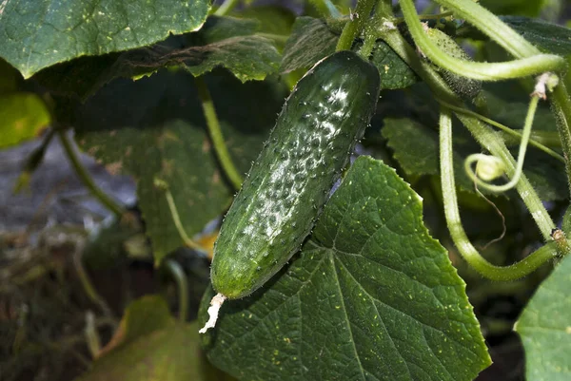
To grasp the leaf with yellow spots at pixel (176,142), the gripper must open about 3.9 in.
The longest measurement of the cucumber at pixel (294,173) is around 4.5 in.
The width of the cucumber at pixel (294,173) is 1.3 in.
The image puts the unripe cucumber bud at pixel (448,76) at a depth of 16.2 in.
